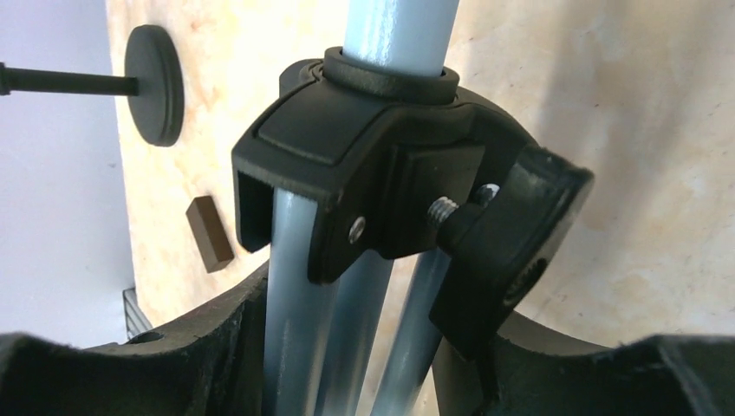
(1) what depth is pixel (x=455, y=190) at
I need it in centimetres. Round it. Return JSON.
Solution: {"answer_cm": 7}
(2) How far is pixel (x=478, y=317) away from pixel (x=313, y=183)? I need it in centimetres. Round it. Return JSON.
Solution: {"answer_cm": 4}
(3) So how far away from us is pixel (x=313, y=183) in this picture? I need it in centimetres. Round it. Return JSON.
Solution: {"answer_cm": 6}
